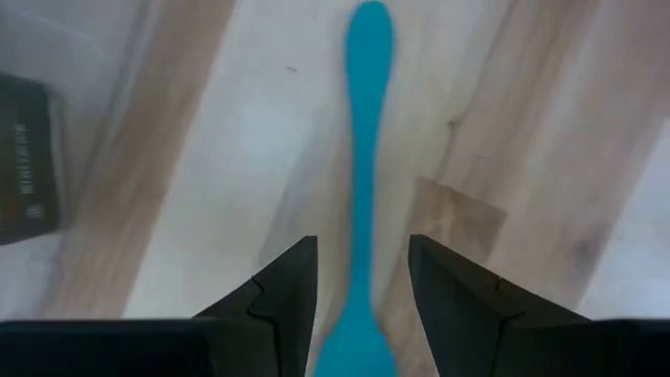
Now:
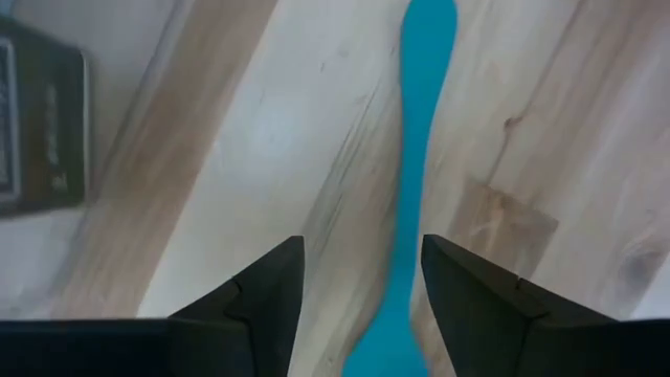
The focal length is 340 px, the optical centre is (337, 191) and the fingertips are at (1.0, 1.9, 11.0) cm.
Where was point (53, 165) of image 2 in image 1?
[28, 197]
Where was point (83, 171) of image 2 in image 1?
[57, 199]
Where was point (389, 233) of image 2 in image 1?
[348, 233]
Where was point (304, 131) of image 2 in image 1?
[262, 143]
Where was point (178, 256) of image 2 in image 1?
[157, 264]
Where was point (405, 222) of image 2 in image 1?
[361, 221]
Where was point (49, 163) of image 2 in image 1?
[23, 196]
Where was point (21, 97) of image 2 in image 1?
out of view
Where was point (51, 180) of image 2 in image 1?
[26, 210]
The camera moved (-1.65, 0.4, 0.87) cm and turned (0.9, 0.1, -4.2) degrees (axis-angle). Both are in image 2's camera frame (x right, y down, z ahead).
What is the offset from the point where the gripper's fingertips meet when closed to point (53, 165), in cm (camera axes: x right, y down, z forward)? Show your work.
Same point in image 1: (28, 197)
Lens distortion: small
Without the rotation = (28, 197) rotated by (-0.9, -0.1, 4.2) degrees = (27, 180)
Shift in x = 27 - 53 = -26 px
Pixels from centre = 27 - 337 = -310 px
Depth = (focal length * move right - pixels from centre * move ahead) / shift = (340 * (-1.65) - (-310) * 0.87) / (-26) = (-561 - (-269.7)) / (-26) = -291.3 / (-26) = 11.2 cm
Right of the camera ≈ -9.5 cm
Down from the camera ≈ -0.9 cm
From the fingertips = (right, down, depth) - fingertips = (-9.5, -0.9, 11.2) - (1.0, 1.9, 11.0) = (-10.5, -2.8, 0.2) cm
Between the fingers? no
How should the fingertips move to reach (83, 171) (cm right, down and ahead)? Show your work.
Same point in image 1: (57, 199)
Lens distortion: small
Without the rotation = (57, 199) rotated by (-0.9, -0.1, 4.2) degrees = (56, 184)
Shift in x = 56 - 83 = -27 px
Pixels from centre = 56 - 337 = -281 px
Depth = (focal length * move right - pixels from centre * move ahead) / shift = (340 * (-1.65) - (-281) * 0.87) / (-27) = (-561 - (-244.47)) / (-27) = -316.53 / (-27) = 11.7 cm
Right of the camera ≈ -8.9 cm
Down from the camera ≈ -0.7 cm
From the fingertips = (right, down, depth) - fingertips = (-8.9, -0.7, 11.7) - (1.0, 1.9, 11.0) = (-9.9, -2.6, 0.7) cm
Between the fingers? no
